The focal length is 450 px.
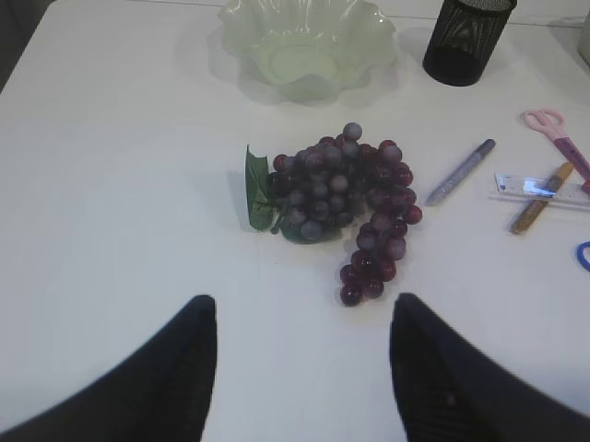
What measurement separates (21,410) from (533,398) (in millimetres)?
350

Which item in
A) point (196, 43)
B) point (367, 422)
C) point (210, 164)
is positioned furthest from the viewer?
point (196, 43)

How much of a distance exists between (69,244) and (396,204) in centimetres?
28.8

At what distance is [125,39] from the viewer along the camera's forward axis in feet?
1.962

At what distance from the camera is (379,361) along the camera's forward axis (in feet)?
1.173

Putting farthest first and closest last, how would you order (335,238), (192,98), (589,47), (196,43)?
(589,47) → (196,43) → (192,98) → (335,238)

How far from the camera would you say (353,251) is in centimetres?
42.1

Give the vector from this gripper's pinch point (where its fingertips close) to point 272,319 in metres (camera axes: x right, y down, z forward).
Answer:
(-0.021, 0.061, 0.251)

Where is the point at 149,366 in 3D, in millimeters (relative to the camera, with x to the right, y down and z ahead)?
(-26, 29, 83)

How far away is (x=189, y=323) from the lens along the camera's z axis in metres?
0.099

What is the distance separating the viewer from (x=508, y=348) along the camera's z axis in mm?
376

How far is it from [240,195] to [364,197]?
0.403ft

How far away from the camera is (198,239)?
413 mm

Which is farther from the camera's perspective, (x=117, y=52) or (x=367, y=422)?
(x=117, y=52)

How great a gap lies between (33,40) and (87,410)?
63.8cm

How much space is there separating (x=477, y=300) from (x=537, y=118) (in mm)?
293

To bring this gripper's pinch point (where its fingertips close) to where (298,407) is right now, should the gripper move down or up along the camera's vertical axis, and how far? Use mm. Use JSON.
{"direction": "down", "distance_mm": 114}

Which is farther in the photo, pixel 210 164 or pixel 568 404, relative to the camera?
pixel 210 164

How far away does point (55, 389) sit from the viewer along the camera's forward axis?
325 millimetres

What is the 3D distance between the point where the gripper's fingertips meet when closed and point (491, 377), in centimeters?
5.2

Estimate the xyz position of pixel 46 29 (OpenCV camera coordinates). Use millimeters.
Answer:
(-323, -229, 594)

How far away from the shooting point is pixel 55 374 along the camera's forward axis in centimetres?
33.1

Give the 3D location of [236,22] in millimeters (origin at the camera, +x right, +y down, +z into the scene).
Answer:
(-73, -227, 564)

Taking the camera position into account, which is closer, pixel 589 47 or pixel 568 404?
pixel 568 404

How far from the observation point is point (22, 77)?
1.746ft

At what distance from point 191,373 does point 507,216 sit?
0.441 metres

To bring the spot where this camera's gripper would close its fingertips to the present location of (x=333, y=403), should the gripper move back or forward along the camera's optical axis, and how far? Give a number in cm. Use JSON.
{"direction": "forward", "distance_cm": 21.4}
